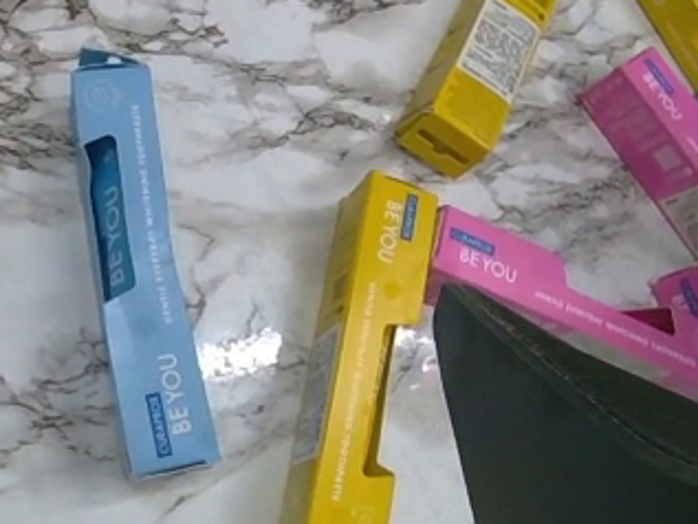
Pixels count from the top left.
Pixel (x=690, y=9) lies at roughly 0.53 m from the camera.
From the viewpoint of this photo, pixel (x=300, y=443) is 0.35 m away.
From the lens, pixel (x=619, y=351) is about 0.41 m away.
